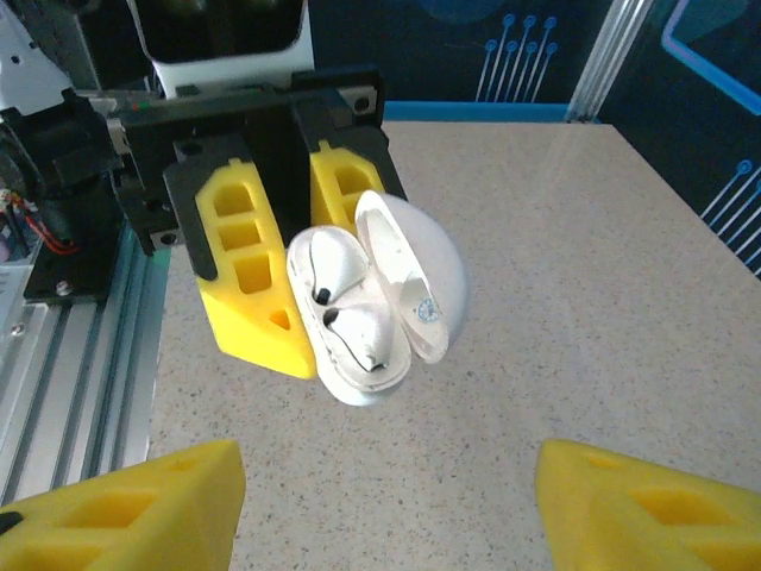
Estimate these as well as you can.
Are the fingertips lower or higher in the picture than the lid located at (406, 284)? Lower
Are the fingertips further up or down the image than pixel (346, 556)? Up
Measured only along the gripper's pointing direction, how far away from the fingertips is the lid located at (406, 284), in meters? Approximately 0.04 m
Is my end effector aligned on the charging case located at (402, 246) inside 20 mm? No
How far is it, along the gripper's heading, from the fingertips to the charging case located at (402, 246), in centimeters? Approximately 4 cm
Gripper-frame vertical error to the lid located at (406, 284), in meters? 0.02 m up
